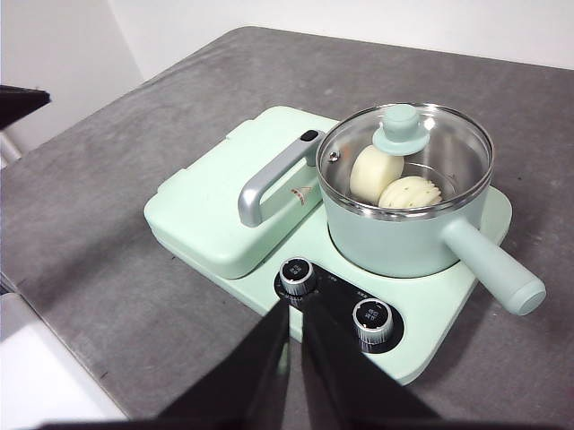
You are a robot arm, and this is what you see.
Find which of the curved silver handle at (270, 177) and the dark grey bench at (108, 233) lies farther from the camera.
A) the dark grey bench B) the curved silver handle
A
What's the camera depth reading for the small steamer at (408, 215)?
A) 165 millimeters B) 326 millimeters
B
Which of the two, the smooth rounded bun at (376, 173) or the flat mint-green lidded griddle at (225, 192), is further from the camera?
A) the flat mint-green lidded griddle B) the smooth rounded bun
A
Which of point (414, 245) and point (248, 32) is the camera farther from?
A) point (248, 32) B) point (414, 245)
A
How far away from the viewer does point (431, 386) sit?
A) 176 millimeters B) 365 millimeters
B
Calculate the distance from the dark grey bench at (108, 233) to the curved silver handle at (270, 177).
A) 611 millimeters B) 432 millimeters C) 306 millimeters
C
